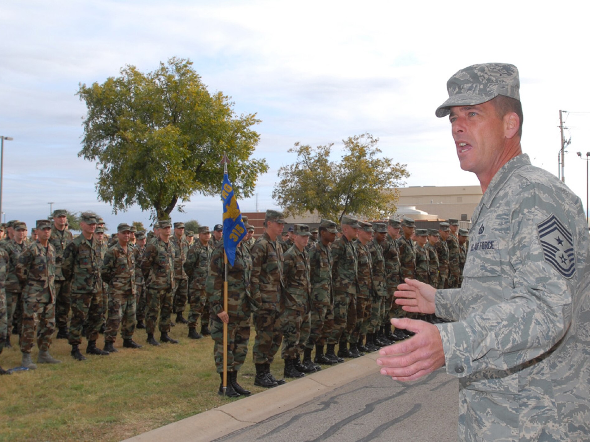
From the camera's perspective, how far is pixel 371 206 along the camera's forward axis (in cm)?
3011

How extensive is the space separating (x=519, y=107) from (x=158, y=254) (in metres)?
10.2

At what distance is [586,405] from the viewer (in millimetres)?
1843

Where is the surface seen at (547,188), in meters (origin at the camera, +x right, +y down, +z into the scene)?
(0.87, -0.11, 1.85)

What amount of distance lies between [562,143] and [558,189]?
156 ft

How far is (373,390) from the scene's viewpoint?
755 cm

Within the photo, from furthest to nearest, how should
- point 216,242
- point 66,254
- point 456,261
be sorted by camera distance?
point 456,261
point 216,242
point 66,254

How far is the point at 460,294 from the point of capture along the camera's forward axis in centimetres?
222

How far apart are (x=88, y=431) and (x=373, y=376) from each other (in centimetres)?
449

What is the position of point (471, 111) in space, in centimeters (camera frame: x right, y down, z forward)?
(70, -43, 212)

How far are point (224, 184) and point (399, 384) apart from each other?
12.6 feet

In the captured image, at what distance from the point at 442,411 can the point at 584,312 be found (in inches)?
193

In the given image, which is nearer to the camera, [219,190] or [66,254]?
[66,254]

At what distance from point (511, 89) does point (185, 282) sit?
12.3m

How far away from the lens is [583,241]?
189cm

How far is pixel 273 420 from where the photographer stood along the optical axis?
620 centimetres

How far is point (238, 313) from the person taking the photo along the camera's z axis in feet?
24.4

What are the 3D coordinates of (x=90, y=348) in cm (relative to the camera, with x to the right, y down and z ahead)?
(-387, 241, 1010)

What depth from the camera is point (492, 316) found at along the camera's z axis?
1.62m

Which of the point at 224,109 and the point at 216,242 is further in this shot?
the point at 224,109

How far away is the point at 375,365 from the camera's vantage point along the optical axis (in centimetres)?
928

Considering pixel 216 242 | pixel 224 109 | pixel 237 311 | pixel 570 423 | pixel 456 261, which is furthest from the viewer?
pixel 224 109

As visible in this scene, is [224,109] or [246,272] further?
[224,109]
